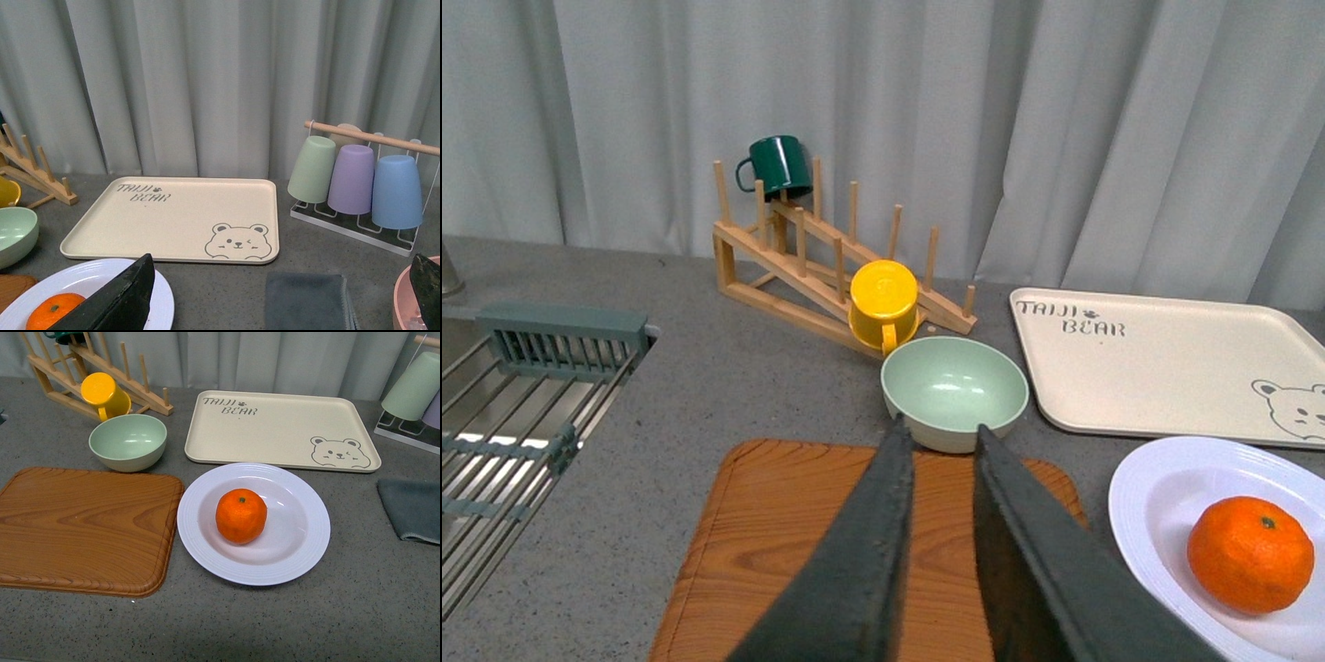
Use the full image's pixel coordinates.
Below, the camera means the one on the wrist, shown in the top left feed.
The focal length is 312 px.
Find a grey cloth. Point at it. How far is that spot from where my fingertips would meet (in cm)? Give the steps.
Where the fingertips would meet: pixel (274, 261), depth: about 10.0 cm
Grey cloth: pixel (308, 311), depth: about 42.9 cm
Ahead = object depth - fingertip depth = 42.9 - 10.0 = 32.9 cm
Right of the fingertips: about 7.2 cm
Down from the fingertips: about 14.3 cm
Total distance = sqrt(ahead^2 + right^2 + down^2) = sqrt(32.9^2 + 7.2^2 + 14.3^2) = 36.6 cm
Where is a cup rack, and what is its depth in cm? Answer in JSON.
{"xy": [357, 230], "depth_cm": 59.1}
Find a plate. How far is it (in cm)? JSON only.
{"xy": [161, 309], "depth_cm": 40.5}
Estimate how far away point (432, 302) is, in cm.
8.9
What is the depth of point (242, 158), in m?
0.748
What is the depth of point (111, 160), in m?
0.767
